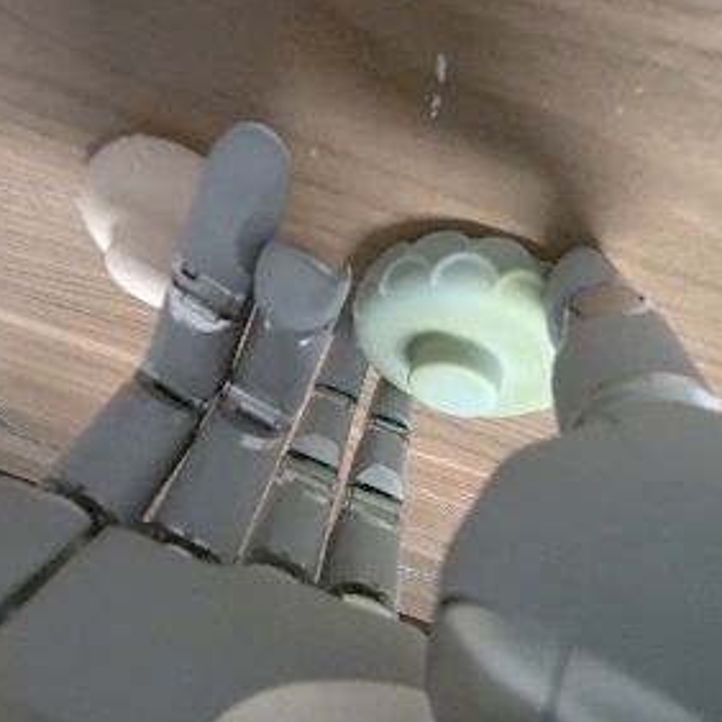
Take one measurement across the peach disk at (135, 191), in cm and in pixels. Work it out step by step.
Actual size: about 3.5 cm
Edges: (109, 273), (154, 137)
Size in pixels = sqrt((154 - 109)^2 + (273 - 137)^2) = 143 px
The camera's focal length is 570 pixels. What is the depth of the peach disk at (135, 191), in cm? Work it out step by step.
Depth = focal length * actual size / size in pixels = 570 * 3.5 / 143 = 14.0 cm
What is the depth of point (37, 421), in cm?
45.8
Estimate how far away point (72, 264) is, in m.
0.219
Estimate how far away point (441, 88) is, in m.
0.110
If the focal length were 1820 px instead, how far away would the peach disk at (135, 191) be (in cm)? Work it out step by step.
Depth = focal length * actual size / size in pixels = 1820 * 3.5 / 143 = 44.5 cm
